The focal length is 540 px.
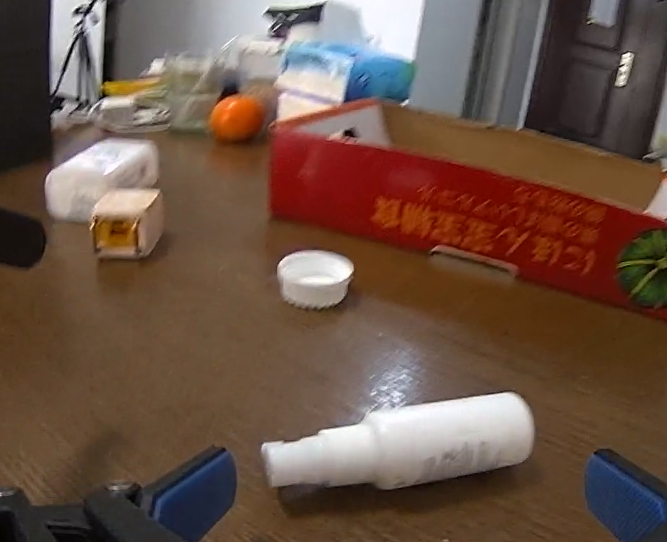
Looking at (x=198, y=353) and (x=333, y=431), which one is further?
(x=198, y=353)

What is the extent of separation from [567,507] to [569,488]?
0.037ft

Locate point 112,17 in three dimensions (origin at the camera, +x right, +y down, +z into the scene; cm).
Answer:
(-201.4, -226.1, 412.0)

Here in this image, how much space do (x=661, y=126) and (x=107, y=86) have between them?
4420 millimetres

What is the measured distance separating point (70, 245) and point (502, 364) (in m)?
0.298

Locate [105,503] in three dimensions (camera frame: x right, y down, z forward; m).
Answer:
(-0.040, 0.038, 0.080)

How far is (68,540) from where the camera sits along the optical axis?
0.077 metres

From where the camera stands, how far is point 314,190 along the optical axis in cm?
39.2

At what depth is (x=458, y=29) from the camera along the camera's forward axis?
305.8 centimetres

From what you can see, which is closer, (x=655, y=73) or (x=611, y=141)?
(x=655, y=73)

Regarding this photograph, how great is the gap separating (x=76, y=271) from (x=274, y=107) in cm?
40.3

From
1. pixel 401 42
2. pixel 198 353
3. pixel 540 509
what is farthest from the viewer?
pixel 401 42

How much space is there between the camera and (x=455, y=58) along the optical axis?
10.408ft

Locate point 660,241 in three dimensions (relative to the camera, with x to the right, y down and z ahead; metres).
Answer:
(0.208, -0.024, 0.300)

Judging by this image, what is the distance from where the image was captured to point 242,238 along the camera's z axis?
0.377 metres

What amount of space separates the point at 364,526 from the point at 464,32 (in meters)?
3.517

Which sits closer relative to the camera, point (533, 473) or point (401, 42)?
point (533, 473)

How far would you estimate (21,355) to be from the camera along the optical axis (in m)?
0.236

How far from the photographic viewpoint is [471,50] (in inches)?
131.04

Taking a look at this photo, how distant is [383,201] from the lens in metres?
0.373

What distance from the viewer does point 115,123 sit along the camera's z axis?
0.697m

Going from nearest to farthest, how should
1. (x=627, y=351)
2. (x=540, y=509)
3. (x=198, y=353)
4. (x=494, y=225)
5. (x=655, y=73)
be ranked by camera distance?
(x=540, y=509) → (x=198, y=353) → (x=627, y=351) → (x=494, y=225) → (x=655, y=73)

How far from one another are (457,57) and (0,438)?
3477 millimetres
